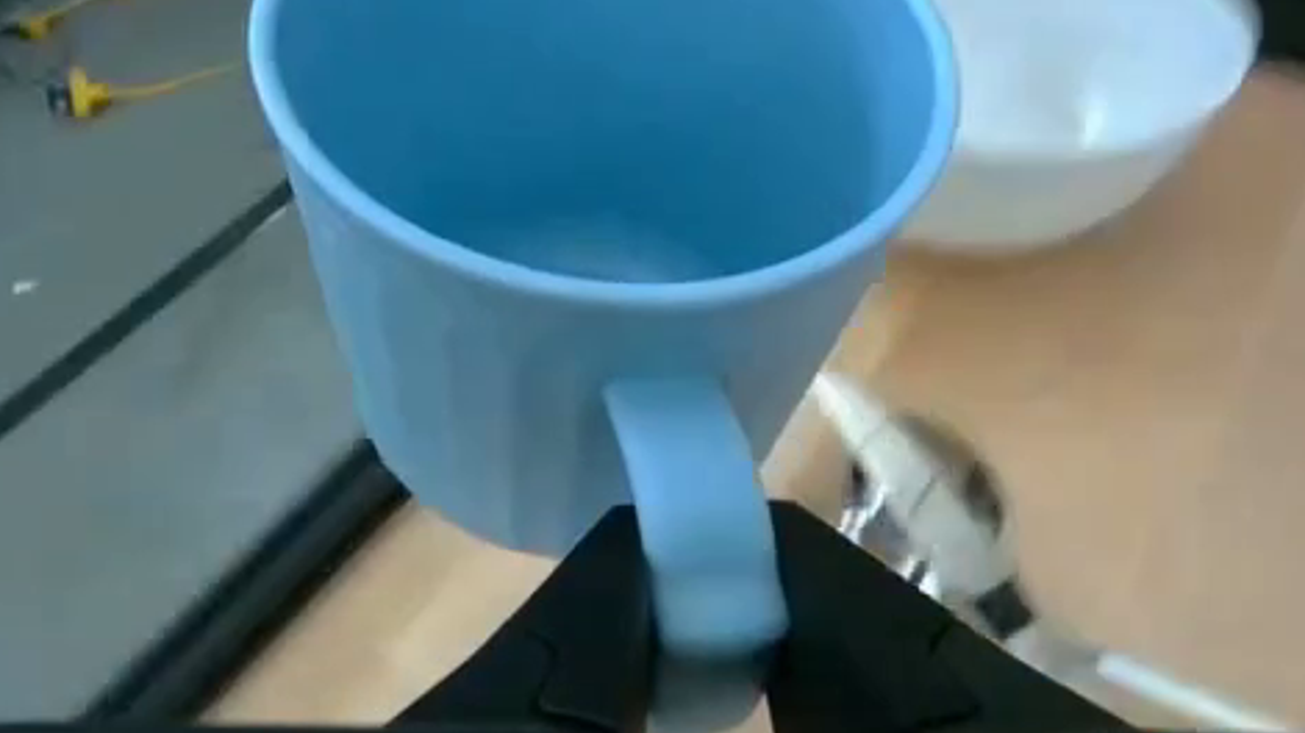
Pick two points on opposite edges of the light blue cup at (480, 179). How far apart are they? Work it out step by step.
Real size ≈ 6.9 cm
Edges: (264, 105), (853, 307)
Size in the image = √((853 - 264)² + (307 - 105)²) = 623 px
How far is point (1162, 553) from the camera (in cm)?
25.6
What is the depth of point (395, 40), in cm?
13.5
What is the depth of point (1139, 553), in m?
0.256
